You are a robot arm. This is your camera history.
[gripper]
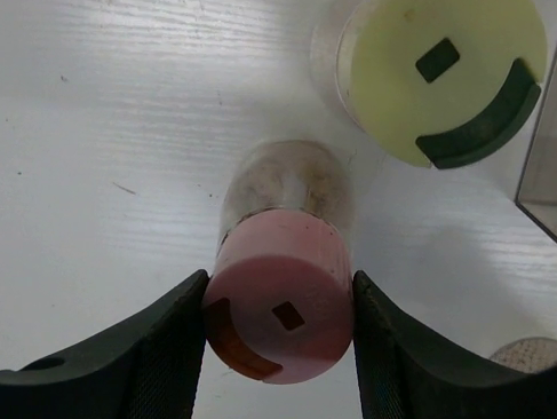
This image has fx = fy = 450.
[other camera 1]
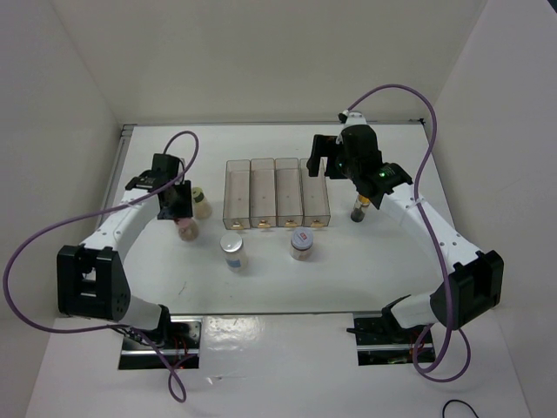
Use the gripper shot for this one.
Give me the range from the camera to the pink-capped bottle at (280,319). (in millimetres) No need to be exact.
That's 125 mm.
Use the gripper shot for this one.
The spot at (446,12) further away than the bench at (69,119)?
No.
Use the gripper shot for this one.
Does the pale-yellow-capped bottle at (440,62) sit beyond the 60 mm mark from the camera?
Yes.
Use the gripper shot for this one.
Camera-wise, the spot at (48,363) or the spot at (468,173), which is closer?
the spot at (48,363)
